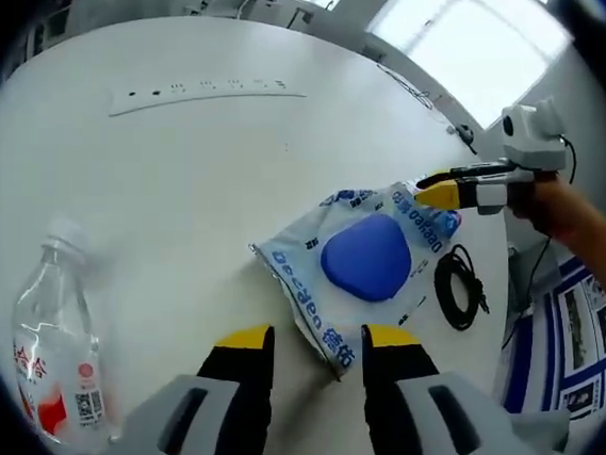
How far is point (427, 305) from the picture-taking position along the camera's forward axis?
0.206 meters

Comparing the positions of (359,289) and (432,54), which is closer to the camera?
(359,289)

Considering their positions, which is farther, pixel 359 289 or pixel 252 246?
pixel 359 289

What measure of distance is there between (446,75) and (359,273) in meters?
2.438

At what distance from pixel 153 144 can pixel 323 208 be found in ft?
0.552

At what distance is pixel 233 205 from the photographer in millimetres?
169

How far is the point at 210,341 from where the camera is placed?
0.375 feet

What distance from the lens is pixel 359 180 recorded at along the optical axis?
0.847 feet

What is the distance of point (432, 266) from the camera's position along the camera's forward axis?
0.242m

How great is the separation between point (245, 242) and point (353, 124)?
0.286m

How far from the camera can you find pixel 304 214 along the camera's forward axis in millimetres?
191

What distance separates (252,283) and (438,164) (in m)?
0.522

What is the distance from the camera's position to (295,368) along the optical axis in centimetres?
12.6

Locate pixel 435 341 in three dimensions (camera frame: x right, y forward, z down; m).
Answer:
(0.138, 0.185, 0.122)

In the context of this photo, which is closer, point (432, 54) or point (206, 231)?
point (206, 231)

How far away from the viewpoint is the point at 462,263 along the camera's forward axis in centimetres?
26.4

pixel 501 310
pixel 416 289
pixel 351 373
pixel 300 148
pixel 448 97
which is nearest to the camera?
pixel 351 373

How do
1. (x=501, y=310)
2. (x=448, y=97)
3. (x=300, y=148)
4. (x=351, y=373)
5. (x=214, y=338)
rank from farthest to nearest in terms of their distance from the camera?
(x=448, y=97) → (x=501, y=310) → (x=300, y=148) → (x=351, y=373) → (x=214, y=338)

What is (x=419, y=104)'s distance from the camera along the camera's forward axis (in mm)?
865

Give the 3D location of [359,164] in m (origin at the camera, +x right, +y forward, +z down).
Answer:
(0.073, 0.278, -0.082)

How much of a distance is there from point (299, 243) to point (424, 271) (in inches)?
5.64

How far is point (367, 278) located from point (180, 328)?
14.2 centimetres

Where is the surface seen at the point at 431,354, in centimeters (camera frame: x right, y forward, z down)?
(13.0, 17.5, 13.1)
